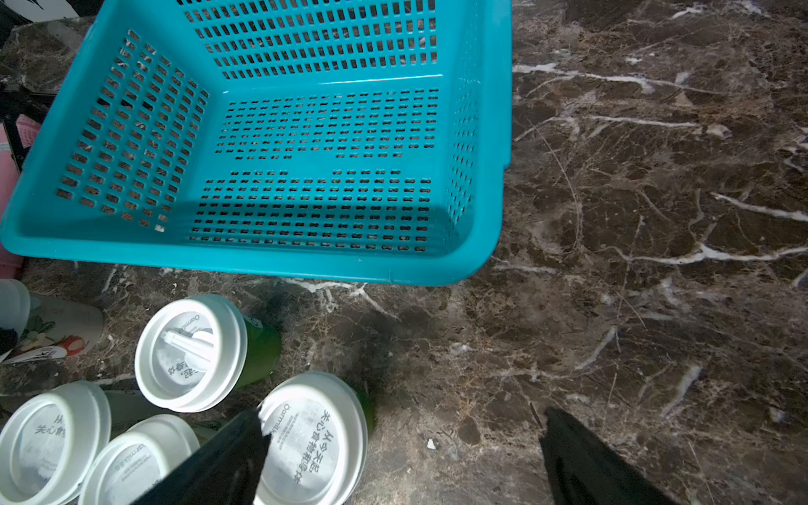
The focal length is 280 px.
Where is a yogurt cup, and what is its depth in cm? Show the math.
Pixel: (205, 349)
Edges: (175, 302), (228, 393)
Apparent size = √((228 − 175)² + (393 − 302)²) = 105 px
Actual size ≈ 6.8 cm
Depth = focal length × actual size ÷ apparent size = 280 × 6.8 ÷ 105 = 18.1 cm
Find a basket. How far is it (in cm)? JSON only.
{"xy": [270, 137], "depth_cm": 31.7}
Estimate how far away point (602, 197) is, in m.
0.239
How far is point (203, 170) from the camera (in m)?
0.323
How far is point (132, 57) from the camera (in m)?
0.270
